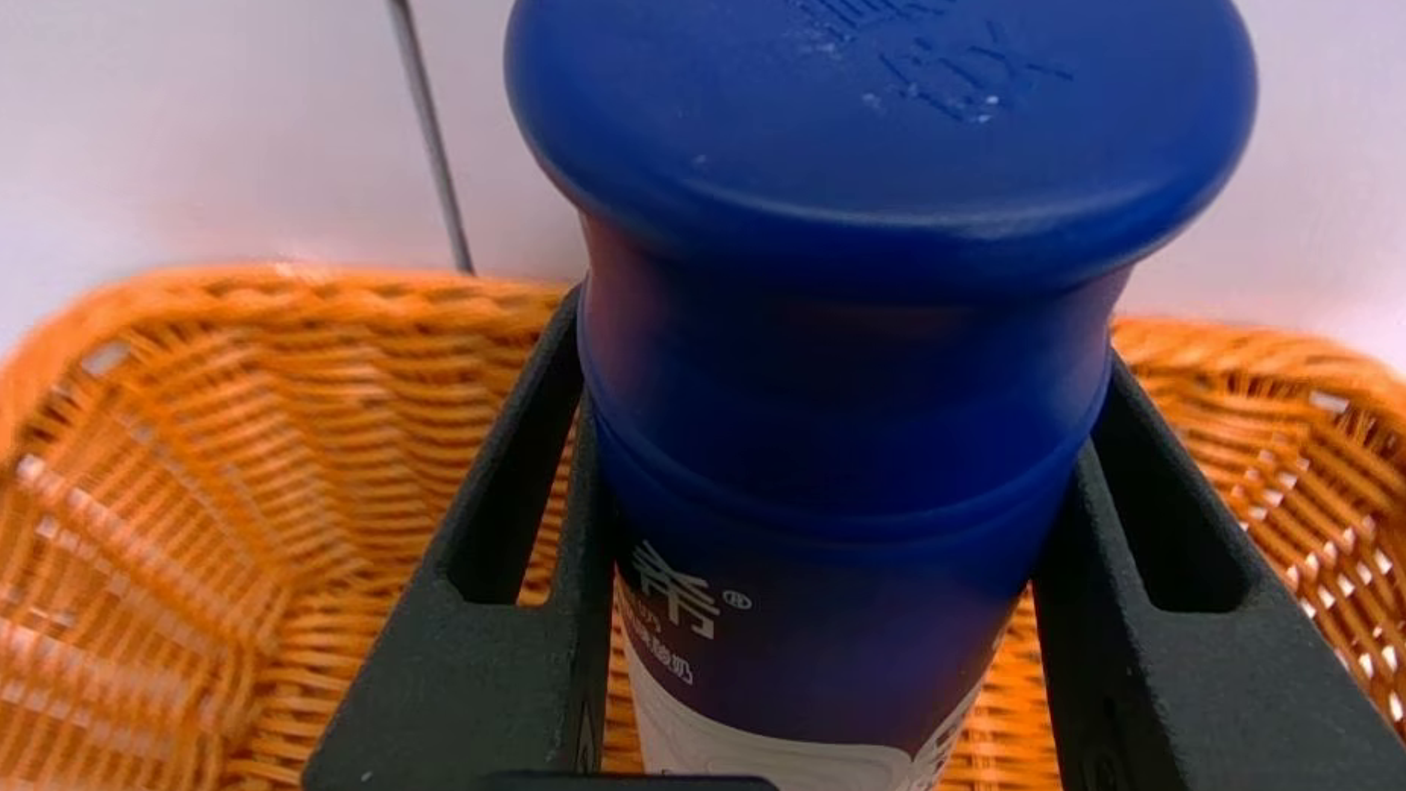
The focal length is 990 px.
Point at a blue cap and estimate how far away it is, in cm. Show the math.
Location: (878, 69)
Endpoints: (507, 75), (1253, 75)
Size in the image = 1253 − 507 = 746 px
Real size ≈ 5.0 cm
Distance = focal length × real size / size in the image = 990 × 5.0 / 746 = 6.6 cm
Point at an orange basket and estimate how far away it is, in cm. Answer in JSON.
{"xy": [96, 642], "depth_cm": 20.4}
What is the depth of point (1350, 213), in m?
0.20
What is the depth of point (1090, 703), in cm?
7.9
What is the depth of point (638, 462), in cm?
8.1
